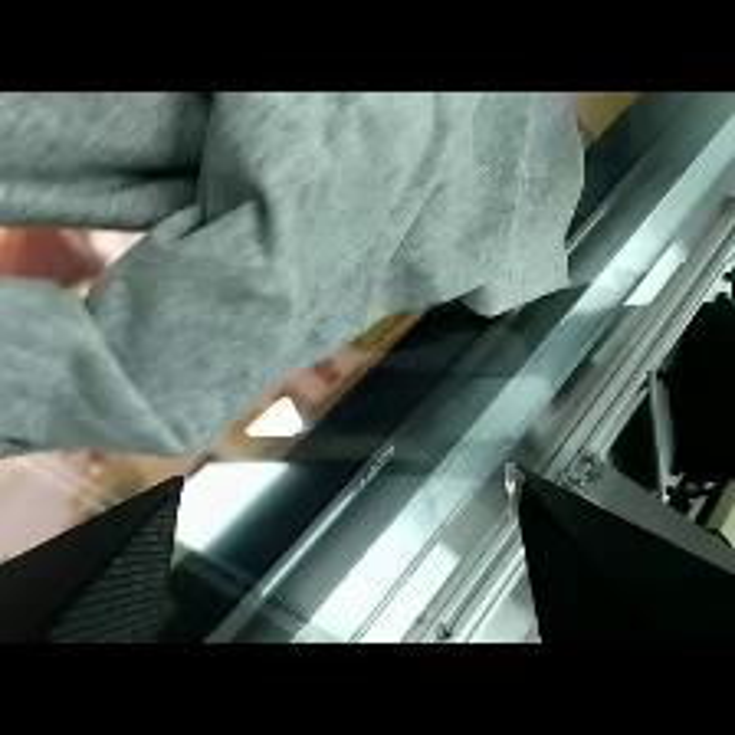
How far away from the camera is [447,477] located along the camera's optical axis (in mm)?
429

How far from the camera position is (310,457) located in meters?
0.370

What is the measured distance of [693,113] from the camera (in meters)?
0.577

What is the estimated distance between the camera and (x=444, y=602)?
462 mm

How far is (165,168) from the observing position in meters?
0.258

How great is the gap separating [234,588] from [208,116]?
0.203 m

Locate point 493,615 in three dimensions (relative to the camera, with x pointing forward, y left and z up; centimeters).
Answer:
(46.8, -9.0, -14.0)

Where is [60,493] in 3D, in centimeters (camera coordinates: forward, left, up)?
(26.1, 9.3, -3.8)

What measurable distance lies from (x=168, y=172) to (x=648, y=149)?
0.411m

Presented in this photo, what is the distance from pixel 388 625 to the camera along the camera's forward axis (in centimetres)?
42.3

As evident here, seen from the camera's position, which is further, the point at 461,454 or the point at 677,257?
the point at 677,257

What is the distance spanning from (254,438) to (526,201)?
19.3 cm

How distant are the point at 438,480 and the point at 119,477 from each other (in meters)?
0.196

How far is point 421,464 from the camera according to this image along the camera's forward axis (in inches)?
16.39

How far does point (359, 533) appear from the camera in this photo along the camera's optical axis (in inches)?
15.34

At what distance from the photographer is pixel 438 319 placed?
1.396ft

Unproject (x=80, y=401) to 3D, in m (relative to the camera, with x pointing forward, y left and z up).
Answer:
(0.248, 0.082, -0.007)

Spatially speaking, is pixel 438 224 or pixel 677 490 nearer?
pixel 438 224

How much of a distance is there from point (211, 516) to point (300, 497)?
0.051 metres

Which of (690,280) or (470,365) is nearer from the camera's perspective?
(470,365)

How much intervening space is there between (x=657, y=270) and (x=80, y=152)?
1.531ft
